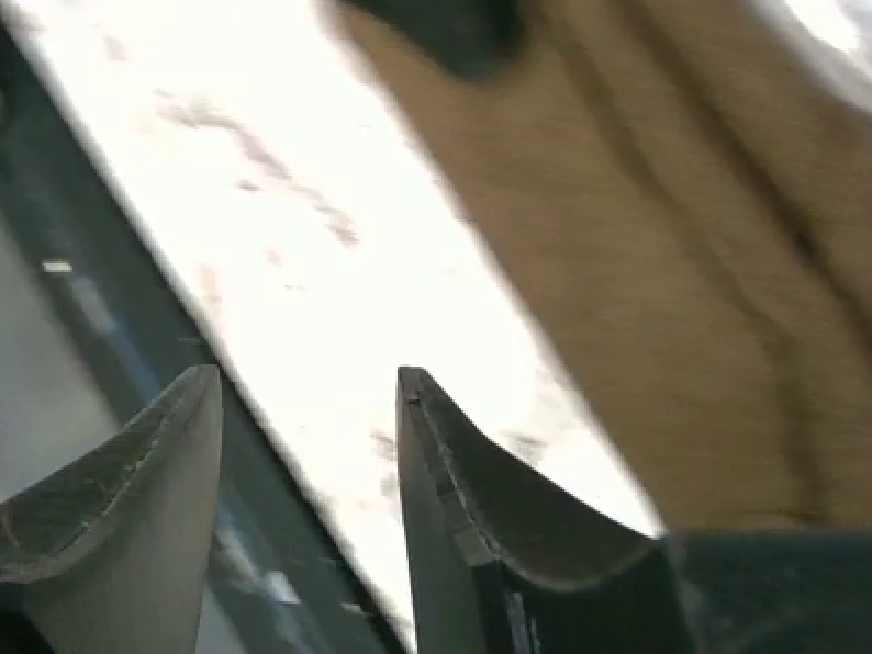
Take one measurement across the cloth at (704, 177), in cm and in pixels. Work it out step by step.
Real size ≈ 8.2 cm
Edges: (530, 310), (822, 88)
Size in the image = √((822 − 530)² + (310 − 88)²) = 367 px
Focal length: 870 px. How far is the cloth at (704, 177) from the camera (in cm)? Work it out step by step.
Depth = focal length × real size ÷ size in the image = 870 × 8.2 ÷ 367 = 19.4 cm
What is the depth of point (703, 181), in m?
0.173
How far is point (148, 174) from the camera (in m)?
0.375
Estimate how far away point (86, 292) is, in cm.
45.9
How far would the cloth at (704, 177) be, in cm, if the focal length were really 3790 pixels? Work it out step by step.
Depth = focal length × real size ÷ size in the image = 3790 × 8.2 ÷ 367 = 84.7 cm
